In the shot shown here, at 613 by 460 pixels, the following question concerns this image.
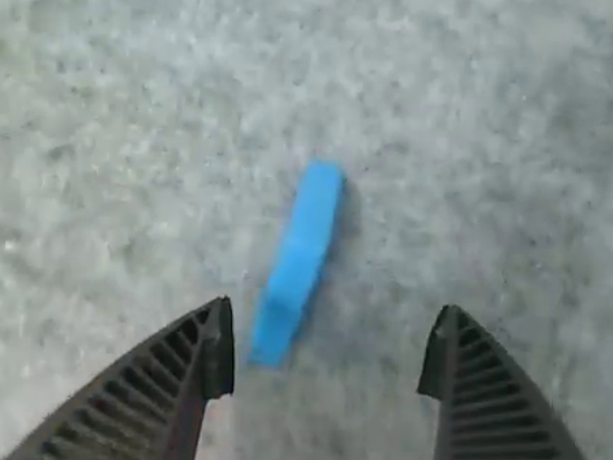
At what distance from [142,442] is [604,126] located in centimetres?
13.1

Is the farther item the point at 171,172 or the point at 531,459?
the point at 171,172

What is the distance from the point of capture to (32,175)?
141mm

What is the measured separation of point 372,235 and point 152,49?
0.07 meters

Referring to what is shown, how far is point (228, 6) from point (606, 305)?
0.12 meters

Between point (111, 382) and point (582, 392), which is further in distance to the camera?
point (582, 392)

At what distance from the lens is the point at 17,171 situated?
0.464 feet

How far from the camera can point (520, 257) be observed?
14.8cm

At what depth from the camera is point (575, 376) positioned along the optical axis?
0.473ft

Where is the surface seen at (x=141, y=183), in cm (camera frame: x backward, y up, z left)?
(-14.3, 1.1, 3.9)

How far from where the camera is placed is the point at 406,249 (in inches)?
5.75

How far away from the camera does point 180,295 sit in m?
0.14

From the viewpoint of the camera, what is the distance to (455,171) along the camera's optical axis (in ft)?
0.50

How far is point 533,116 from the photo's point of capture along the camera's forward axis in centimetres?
15.6

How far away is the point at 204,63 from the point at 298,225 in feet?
0.17

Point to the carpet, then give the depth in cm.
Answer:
(37,58), 14.7 cm

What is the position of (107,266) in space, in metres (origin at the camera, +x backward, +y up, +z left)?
(-0.138, -0.008, 0.045)

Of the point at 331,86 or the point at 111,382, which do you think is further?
the point at 331,86
